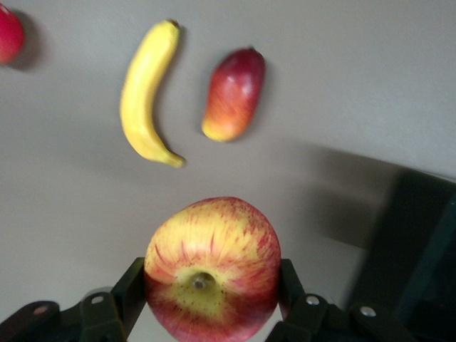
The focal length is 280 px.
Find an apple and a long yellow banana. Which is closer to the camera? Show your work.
Apple: pixel (212, 258), depth ≈ 11.9 cm
Long yellow banana: pixel (152, 57), depth ≈ 34.7 cm
Comparison: 11.9 < 34.7
Answer: apple
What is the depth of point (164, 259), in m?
0.12
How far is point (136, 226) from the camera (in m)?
0.45
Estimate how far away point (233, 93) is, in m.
0.33
